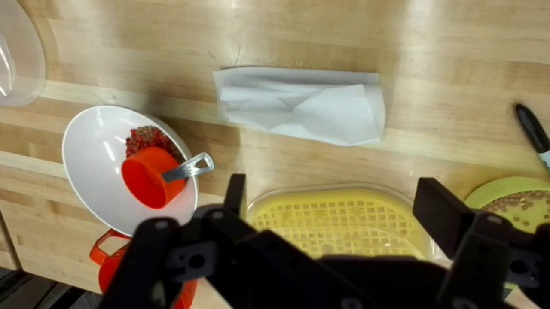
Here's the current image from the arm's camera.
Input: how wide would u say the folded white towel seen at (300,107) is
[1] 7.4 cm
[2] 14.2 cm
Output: [1]
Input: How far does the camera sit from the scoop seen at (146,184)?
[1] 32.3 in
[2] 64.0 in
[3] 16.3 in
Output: [3]
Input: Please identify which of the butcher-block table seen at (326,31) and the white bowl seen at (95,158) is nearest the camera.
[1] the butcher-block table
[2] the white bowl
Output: [1]
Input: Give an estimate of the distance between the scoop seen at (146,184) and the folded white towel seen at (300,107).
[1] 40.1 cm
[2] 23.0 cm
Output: [2]
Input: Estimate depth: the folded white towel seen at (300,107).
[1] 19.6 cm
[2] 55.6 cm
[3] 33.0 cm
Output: [3]
